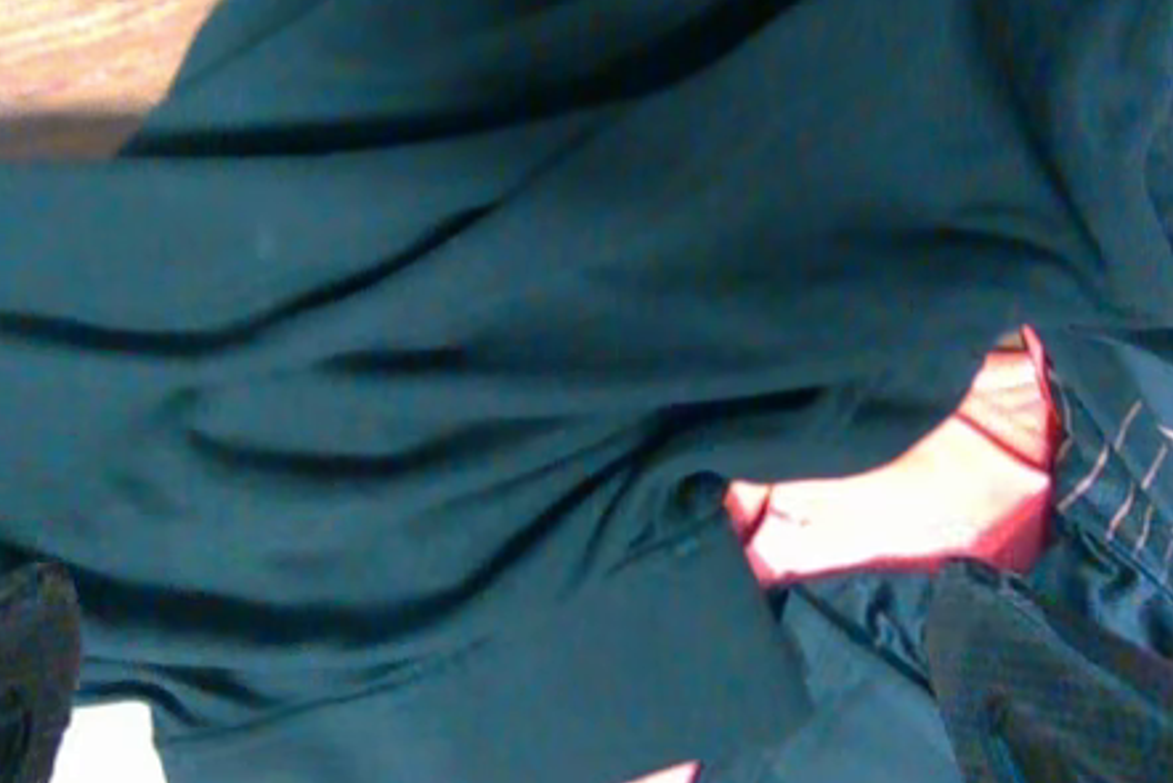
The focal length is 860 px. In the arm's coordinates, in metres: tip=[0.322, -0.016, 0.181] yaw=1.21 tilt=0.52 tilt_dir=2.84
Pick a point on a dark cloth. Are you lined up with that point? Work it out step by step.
Dark cloth: at (654, 131)
Spot straight below the gripper: (517, 472)
Offset right in the picture ~ 0.043 m
Offset up in the picture ~ 0.109 m
Picture right, in the arm's axes = (cos(yaw), sin(yaw)) = (cos(1.21), sin(1.21)) = (0.353, 0.936)
Picture up, in the arm's axes = (-sin(yaw), cos(yaw)) = (-0.936, 0.353)
Move = offset right * picture right + offset up * picture up = 0.043 * (0.353, 0.936) + 0.109 * (-0.936, 0.353) = (-0.087, 0.079) m
New position = tip + move = (0.322, -0.016) + (-0.087, 0.079) = (0.235, 0.063) m
Length of the move = sqrt((-0.087)**2 + 0.079**2) = 0.118 m
Lined up (within 0.02 m)? 0.118 >= 0.02, so no
